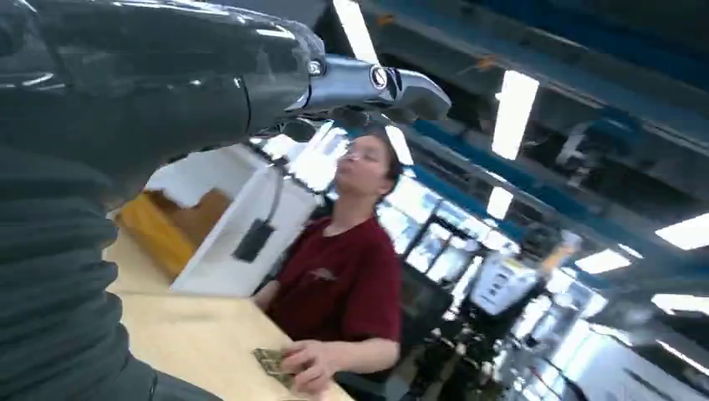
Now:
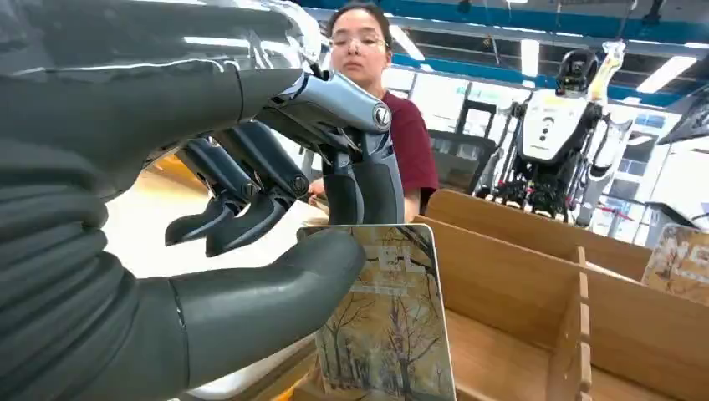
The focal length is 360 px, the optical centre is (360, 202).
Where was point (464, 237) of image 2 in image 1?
out of view
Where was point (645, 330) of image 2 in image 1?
out of view
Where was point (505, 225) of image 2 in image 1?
out of view
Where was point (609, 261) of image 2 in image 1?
out of view
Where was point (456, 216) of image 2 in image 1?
out of view
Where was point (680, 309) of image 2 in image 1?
out of view
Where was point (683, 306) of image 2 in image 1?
out of view
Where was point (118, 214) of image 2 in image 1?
hidden
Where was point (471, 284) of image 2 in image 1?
out of view
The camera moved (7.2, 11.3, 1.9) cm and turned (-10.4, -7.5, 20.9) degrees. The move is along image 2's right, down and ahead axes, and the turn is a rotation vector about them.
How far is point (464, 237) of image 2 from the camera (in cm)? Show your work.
In image 1: out of view, so can't triangulate
Depth: about 21.4 cm
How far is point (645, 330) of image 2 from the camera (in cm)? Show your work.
In image 1: out of view, so can't triangulate
Depth: about 17.8 cm
